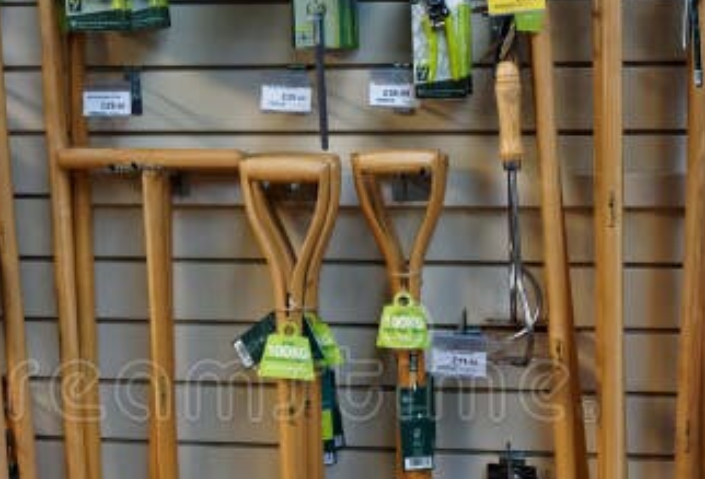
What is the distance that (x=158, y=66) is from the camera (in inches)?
103

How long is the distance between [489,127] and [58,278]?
34.0 inches

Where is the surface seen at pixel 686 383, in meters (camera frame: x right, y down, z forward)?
(0.59, 0.26, 2.41)

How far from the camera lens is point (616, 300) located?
2351 mm

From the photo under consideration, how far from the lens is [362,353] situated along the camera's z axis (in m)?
2.64

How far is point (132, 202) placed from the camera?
266cm

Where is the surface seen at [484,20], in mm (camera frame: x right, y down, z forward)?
(239, -396, 2522)

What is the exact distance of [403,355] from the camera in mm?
2452

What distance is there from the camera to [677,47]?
8.28 feet

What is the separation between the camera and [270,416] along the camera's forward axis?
269 cm

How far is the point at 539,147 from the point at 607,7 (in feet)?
0.85

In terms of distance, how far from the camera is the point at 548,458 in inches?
104

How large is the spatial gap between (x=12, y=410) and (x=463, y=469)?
2.93ft

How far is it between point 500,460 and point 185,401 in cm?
64

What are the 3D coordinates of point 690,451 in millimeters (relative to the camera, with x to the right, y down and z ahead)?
(604, 382, 2424)

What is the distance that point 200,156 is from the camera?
97.5 inches

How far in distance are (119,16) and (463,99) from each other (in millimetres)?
651

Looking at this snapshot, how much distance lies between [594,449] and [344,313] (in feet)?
1.79
